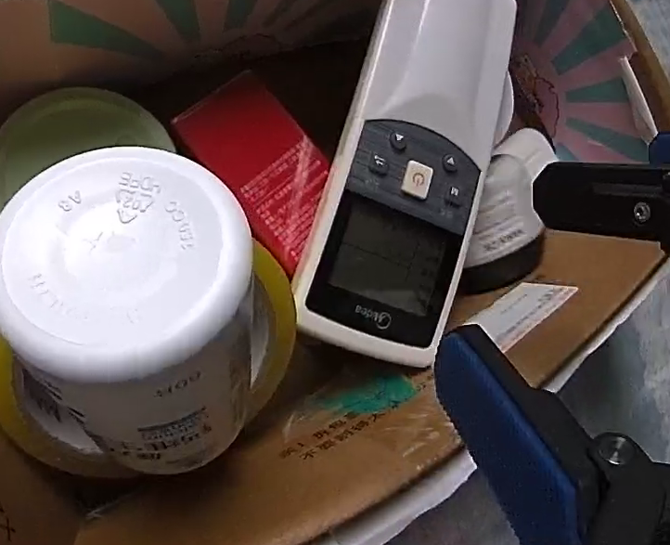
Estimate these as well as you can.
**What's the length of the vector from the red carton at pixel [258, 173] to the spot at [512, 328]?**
about 113 millimetres

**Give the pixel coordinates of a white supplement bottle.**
[119, 312]

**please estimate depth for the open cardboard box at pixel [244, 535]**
about 143 millimetres

